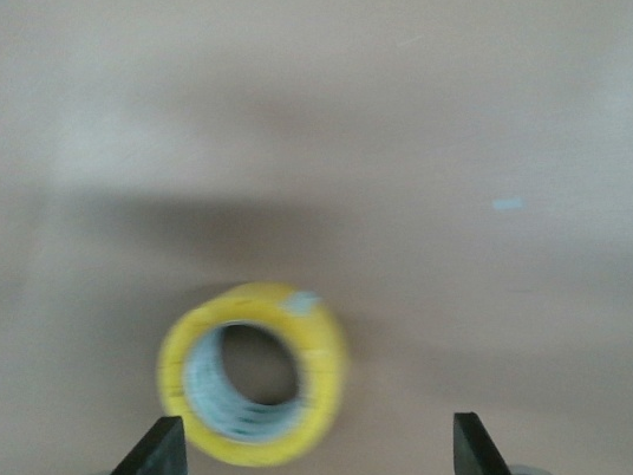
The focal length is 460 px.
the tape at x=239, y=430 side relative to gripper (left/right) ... Left.
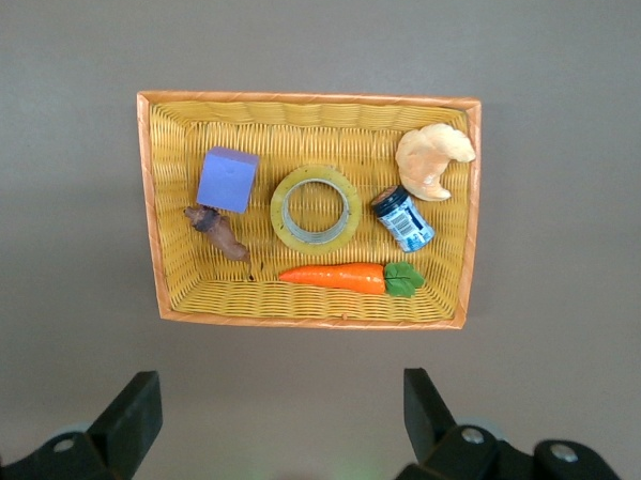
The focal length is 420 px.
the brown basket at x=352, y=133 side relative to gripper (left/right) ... Right.
